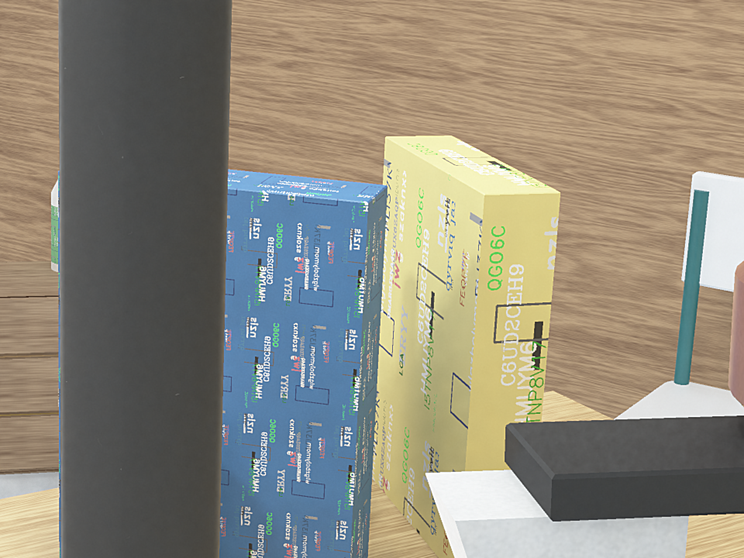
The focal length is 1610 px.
The distance from the box seen at (458, 317) to the point at (495, 387) is 0.055 m.
The distance from the point at (370, 487) to the point at (649, 165) is 2.153 m.
The distance from the point at (529, 284) to the point at (661, 177) is 2.094 m.
